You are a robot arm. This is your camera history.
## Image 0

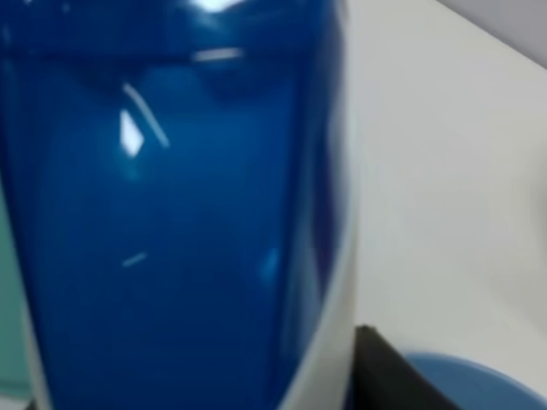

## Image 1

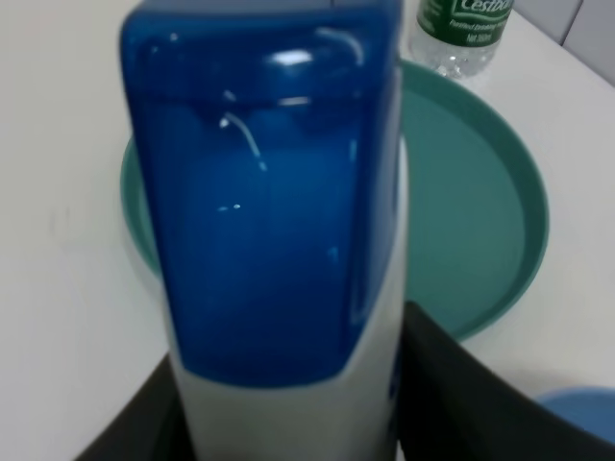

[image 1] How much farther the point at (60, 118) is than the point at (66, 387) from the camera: 0.10 meters.
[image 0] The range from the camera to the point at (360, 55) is 0.42 meters.
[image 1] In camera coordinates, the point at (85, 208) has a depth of 0.30 meters.
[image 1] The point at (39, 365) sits 0.24 meters from the camera.
